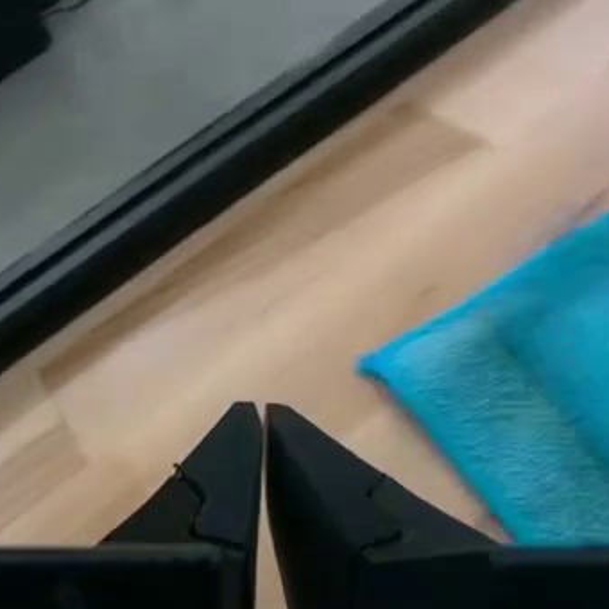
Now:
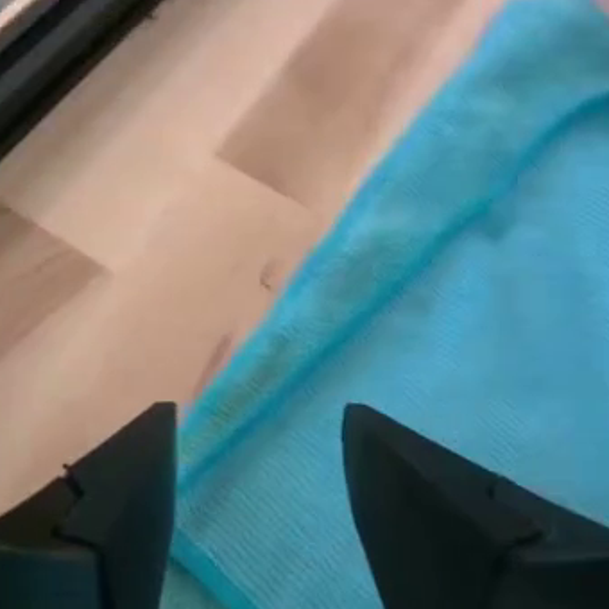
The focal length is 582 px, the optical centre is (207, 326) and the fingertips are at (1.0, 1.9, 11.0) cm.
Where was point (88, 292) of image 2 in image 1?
[468, 159]
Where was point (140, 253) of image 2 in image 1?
[525, 132]
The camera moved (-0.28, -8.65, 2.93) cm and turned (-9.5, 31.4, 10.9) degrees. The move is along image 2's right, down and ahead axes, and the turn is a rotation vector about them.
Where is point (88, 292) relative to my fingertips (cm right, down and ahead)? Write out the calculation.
Same point in image 1: (468, 159)
Lens distortion: small
With the camera's turn undone = (468, 159) rotated by (9.5, -31.4, -10.9) degrees = (95, 46)
Shift in y = 46 - 292 = -246 px
Pixels from centre = 46 - 326 = -280 px
Depth = (focal length * move down - pixels from centre * move ahead) / shift = (582 * (-8.65) - (-280) * 2.93) / (-246) = (-5034.3 - (-820.4)) / (-246) = -4213.9 / (-246) = 17.1 cm
Right of the camera = (x - centre x) * depth / focal length = (88 - 207) * 17.1 / 582 = -3.5 cm
Down from the camera = (y - centre y) * depth / focal length = (292 - 326) * 17.1 / 582 = -1.0 cm
From the fingertips = (right, down, depth) - fingertips = (-3.5, -1.0, 17.1) - (1.0, 1.9, 11.0) = (-4.5, -2.9, 6.1) cm
Would closing now pinch that exact spot? no
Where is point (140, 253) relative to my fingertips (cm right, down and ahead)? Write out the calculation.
Same point in image 1: (525, 132)
Lens distortion: small
With the camera's turn undone = (525, 132) rotated by (9.5, -31.4, -10.9) degrees = (141, 20)
Shift in y = 20 - 253 = -233 px
Pixels from centre = 20 - 326 = -306 px
Depth = (focal length * move down - pixels from centre * move ahead) / shift = (582 * (-8.65) - (-306) * 2.93) / (-233) = (-5034.3 - (-896.58)) / (-233) = -4137.72 / (-233) = 17.8 cm
Right of the camera = (x - centre x) * depth / focal length = (140 - 207) * 17.8 / 582 = -2.0 cm
Down from the camera = (y - centre y) * depth / focal length = (253 - 326) * 17.8 / 582 = -2.2 cm
From the fingertips = (right, down, depth) - fingertips = (-2.0, -2.2, 17.8) - (1.0, 1.9, 11.0) = (-3.0, -4.1, 6.8) cm
Would closing now pinch that exact spot? no
